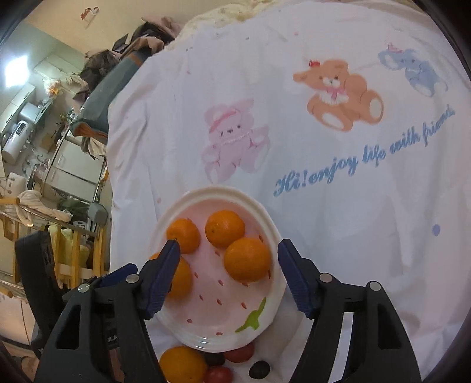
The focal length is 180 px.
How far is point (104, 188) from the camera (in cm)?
196.4
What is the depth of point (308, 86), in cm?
19.9
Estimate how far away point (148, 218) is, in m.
0.285
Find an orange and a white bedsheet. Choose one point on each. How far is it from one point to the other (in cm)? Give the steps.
Orange: pixel (224, 228), depth ≈ 18.2 cm
White bedsheet: pixel (336, 222), depth ≈ 14.3 cm
Difference in the image plane ≈ 10.2 cm
Depth difference = 18.2 - 14.3 = 3.9 cm
Total distance = sqrt(difference in the image plane^2 + depth difference^2) = sqrt(10.2^2 + 3.9^2) = 10.9 cm
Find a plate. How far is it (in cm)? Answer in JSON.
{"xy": [223, 314], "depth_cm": 17.9}
